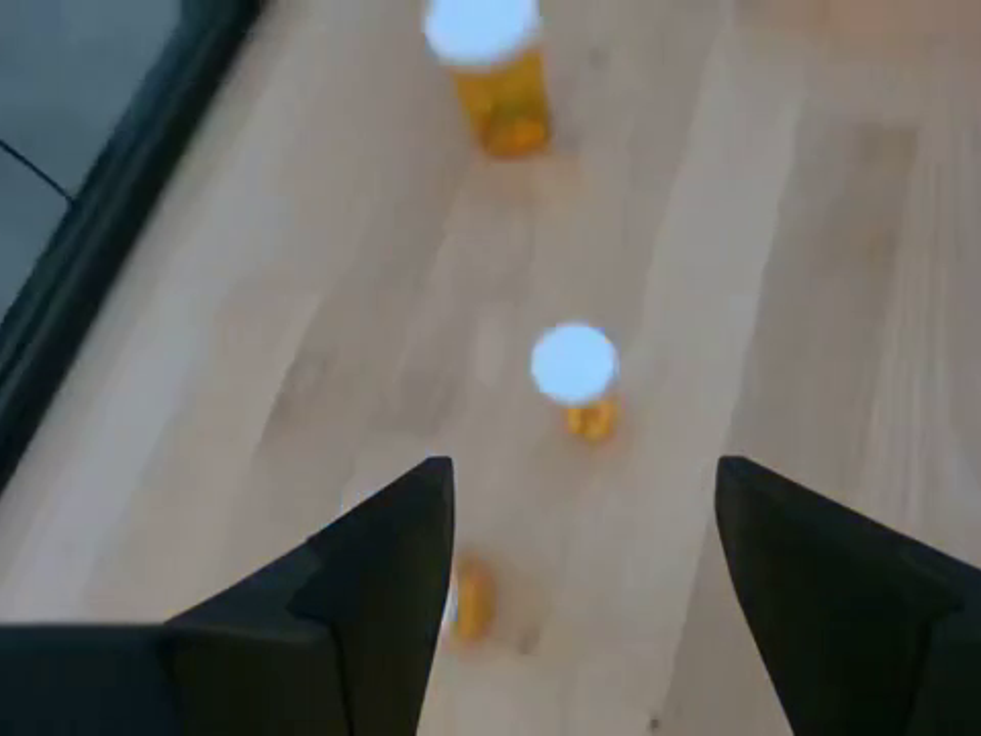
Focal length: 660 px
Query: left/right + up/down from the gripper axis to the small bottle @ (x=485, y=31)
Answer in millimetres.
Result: Left 27 millimetres, up 92 millimetres
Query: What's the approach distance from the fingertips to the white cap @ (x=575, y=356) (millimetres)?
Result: 96 millimetres
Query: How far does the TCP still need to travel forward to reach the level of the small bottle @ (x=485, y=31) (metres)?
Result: 0.181 metres
